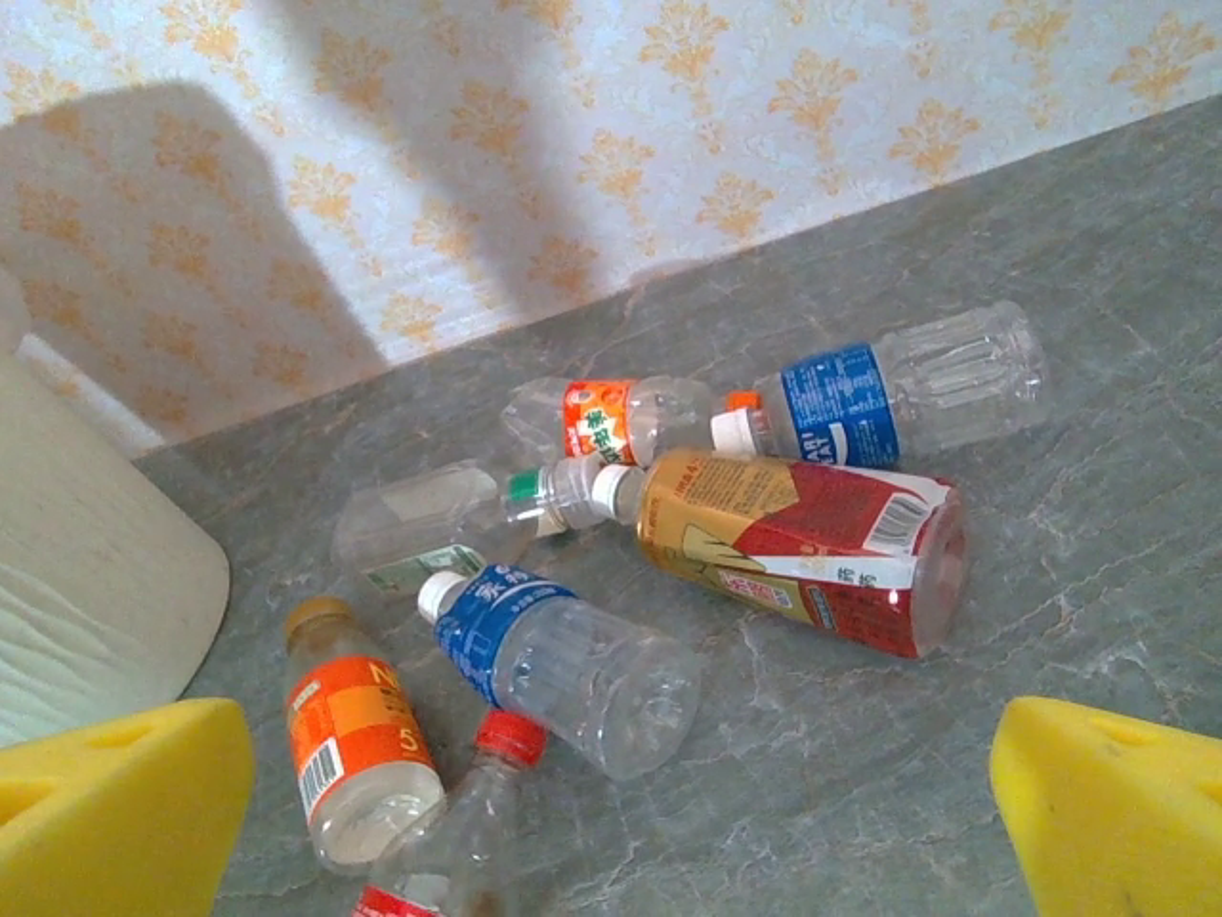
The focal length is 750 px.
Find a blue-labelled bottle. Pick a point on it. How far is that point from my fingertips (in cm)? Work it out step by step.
Where the fingertips would meet: pixel (621, 733), depth ≈ 9.3 cm
Blue-labelled bottle: pixel (613, 686), depth ≈ 30.0 cm
Forward = object depth - fingertip depth = 30.0 - 9.3 = 20.7 cm
Right of the fingertips ≈ -0.2 cm
Down from the fingertips ≈ 5.9 cm
Distance = sqrt(forward^2 + right^2 + down^2) = sqrt(20.7^2 + (-0.2)^2 + 5.9^2) = 21.5 cm
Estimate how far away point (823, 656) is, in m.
0.340
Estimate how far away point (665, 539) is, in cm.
35.6
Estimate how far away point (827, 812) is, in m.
0.296
